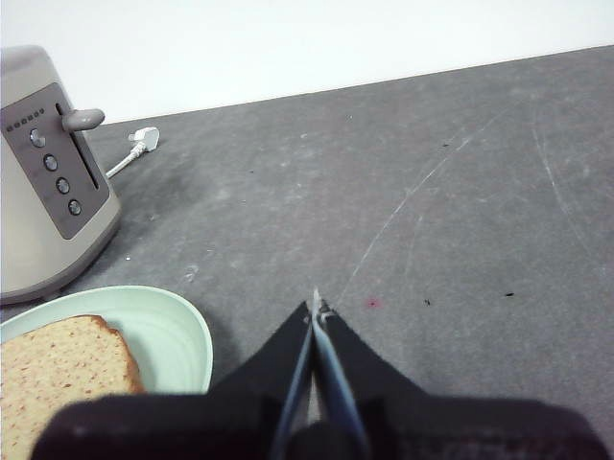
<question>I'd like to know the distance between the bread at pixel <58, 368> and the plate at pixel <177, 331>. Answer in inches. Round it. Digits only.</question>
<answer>3</answer>
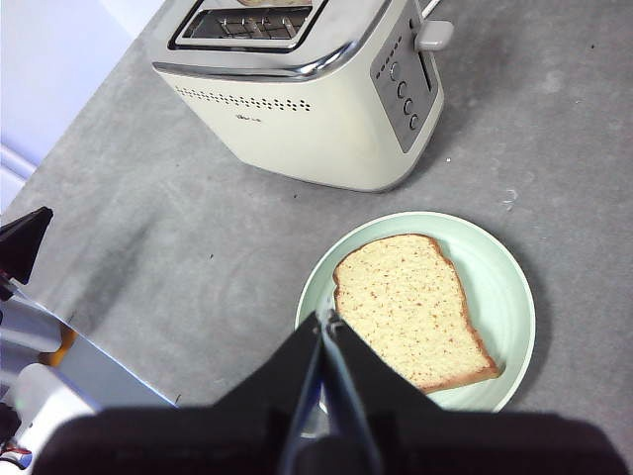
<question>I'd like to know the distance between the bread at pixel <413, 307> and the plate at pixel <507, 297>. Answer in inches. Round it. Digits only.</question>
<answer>3</answer>
